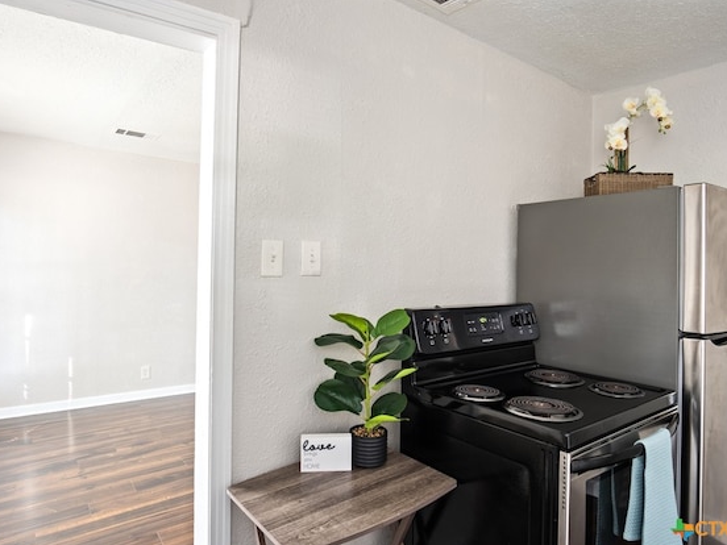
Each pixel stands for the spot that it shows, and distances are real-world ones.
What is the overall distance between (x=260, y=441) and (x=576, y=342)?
1.36m

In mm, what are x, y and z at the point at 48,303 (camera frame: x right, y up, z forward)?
(-2818, -277, 4021)

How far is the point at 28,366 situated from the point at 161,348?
1100 mm

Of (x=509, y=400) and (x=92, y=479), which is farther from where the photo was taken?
(x=92, y=479)

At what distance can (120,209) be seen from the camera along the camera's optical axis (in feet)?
14.3

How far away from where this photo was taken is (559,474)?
1141 mm

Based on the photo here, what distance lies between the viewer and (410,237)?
1779 mm

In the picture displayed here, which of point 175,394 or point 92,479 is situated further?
point 175,394

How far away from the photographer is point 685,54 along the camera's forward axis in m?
2.15

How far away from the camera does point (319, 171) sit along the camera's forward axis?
153 centimetres

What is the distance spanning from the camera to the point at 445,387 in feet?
5.31

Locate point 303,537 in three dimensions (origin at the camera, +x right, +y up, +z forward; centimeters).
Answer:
(-14, -60, 101)

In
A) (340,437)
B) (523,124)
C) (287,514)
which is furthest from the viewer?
(523,124)

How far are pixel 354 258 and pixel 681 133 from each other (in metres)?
1.97

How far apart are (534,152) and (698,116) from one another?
856mm

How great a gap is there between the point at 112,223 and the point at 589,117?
13.5ft

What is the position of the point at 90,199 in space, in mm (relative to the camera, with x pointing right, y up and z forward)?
(-2548, 681, 4204)

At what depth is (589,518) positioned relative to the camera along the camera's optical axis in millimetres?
1226

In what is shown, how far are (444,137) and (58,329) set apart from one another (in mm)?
3929

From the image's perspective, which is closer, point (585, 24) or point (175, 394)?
point (585, 24)

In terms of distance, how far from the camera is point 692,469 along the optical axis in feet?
5.20

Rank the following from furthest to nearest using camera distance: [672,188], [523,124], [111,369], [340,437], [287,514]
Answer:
1. [111,369]
2. [523,124]
3. [672,188]
4. [340,437]
5. [287,514]

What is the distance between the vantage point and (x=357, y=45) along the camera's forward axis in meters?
1.63
